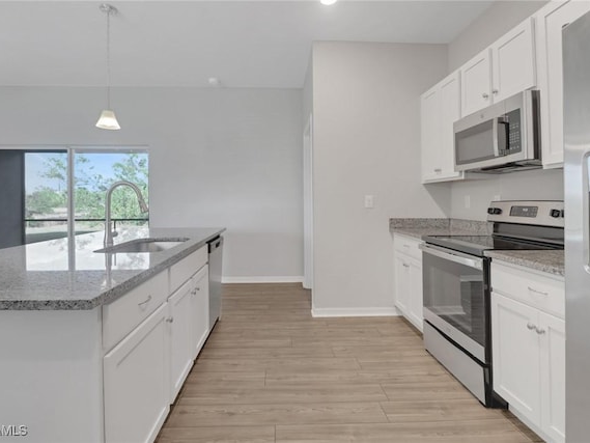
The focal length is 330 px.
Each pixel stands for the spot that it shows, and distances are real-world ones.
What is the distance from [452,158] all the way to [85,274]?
273 cm

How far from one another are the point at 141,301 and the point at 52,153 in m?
4.98

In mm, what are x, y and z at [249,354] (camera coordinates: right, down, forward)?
(-344, 997, 2457)

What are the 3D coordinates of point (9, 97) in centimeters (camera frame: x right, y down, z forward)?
(-419, -183, 472)

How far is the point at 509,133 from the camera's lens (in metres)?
2.05

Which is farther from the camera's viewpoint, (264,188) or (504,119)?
(264,188)

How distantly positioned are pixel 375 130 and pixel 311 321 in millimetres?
1992

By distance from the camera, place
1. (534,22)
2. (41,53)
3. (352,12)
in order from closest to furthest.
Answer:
(534,22) < (352,12) < (41,53)

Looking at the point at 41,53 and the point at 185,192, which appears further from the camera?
the point at 185,192

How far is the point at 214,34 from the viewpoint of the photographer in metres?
3.31

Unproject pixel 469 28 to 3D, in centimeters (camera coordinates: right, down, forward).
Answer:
(160, -178, 307)

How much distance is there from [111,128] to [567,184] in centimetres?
364

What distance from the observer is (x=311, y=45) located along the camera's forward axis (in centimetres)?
346

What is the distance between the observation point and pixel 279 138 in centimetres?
496

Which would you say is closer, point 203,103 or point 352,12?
point 352,12

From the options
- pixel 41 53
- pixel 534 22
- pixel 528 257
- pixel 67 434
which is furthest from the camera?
pixel 41 53

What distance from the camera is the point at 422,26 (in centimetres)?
308

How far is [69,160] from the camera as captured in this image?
4841 mm

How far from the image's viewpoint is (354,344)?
2.62 meters

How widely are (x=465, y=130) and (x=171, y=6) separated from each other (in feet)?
8.70

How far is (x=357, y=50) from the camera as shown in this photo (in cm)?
331

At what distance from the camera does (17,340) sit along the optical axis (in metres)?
0.90

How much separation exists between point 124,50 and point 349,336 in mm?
3833
